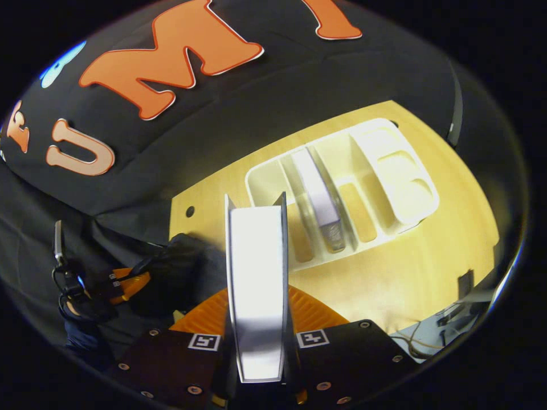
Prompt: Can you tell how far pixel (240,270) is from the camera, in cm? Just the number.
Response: 11.0

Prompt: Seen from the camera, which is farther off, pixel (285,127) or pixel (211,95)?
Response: pixel (285,127)

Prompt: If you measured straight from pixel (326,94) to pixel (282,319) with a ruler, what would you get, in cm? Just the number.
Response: 61.6

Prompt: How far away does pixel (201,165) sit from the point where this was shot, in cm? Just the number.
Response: 65.2

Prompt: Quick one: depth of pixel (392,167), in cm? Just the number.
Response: 31.6

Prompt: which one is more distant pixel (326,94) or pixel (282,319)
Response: pixel (326,94)

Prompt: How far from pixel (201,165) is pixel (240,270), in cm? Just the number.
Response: 63.8

